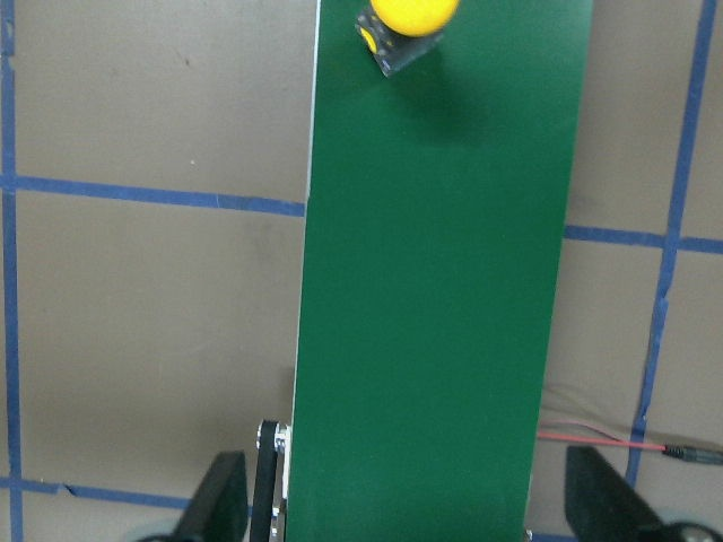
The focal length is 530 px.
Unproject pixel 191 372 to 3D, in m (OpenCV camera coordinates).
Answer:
(-0.130, 0.076, 0.397)

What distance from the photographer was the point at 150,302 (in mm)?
390

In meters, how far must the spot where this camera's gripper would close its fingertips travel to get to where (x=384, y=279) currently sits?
0.158

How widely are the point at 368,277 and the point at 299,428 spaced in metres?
0.103

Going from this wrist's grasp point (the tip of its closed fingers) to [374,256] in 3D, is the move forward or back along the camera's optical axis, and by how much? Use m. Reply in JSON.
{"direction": "forward", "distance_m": 0.147}

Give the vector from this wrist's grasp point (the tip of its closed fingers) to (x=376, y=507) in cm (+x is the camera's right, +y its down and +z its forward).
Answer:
(-0.4, 9.2, 17.1)

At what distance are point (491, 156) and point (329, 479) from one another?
0.219 metres

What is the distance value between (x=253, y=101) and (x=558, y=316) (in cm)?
26.6

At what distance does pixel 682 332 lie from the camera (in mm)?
379

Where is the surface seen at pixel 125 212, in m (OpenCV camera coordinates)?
(-0.172, -0.042, 0.381)

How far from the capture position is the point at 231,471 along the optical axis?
0.133 metres

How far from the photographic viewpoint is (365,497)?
0.330 meters

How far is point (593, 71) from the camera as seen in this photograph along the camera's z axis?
35.5 cm

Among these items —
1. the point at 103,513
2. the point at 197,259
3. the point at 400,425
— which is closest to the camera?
the point at 400,425

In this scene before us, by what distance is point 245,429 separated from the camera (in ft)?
1.318

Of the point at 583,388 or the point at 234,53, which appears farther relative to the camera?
the point at 583,388

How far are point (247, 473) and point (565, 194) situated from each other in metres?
0.305

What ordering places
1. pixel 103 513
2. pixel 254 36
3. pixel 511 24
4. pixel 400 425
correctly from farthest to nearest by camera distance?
pixel 103 513
pixel 254 36
pixel 400 425
pixel 511 24

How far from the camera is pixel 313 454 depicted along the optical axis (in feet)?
1.067

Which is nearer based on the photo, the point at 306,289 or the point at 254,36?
the point at 306,289

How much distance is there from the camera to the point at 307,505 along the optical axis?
0.331 m

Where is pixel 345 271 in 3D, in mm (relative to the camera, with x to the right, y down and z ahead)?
(-11, 0, 308)

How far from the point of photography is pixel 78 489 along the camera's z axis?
1.361ft

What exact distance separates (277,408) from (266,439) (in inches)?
1.80

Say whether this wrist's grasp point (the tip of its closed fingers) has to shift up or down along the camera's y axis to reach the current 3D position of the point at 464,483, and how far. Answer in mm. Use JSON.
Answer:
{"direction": "down", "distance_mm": 75}
